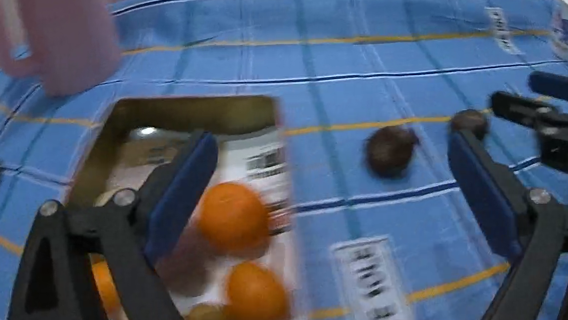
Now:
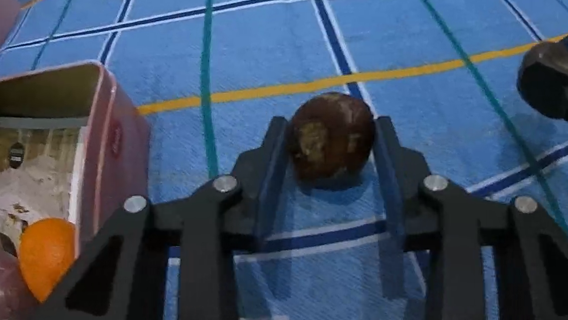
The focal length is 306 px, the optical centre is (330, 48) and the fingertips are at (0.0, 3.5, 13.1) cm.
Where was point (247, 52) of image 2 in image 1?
[341, 105]
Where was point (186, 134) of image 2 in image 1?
[312, 146]
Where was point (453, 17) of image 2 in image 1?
[467, 90]
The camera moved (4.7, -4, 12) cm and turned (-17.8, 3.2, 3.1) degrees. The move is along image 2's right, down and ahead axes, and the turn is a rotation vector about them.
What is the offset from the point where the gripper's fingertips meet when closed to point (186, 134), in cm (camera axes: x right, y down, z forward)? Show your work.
Match in image 1: (312, 146)
Lens distortion: too large to triangulate
Estimated depth: about 13.8 cm
Right of the camera: about -7.3 cm
Down from the camera: about 4.3 cm
From the fingertips = (right, down, depth) - fingertips = (-7.3, 4.3, 13.8) - (0.0, 3.5, 13.1) = (-7.3, 0.8, 0.7) cm
Between the fingers? no
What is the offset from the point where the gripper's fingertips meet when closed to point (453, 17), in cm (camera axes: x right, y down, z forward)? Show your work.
Match in image 1: (467, 90)
Lens distortion: too large to triangulate
Estimated depth: about 20.6 cm
Right of the camera: about 8.8 cm
Down from the camera: about -2.3 cm
From the fingertips = (right, down, depth) - fingertips = (8.8, -2.3, 20.6) - (0.0, 3.5, 13.1) = (8.8, -5.8, 7.5) cm
Between the fingers? no
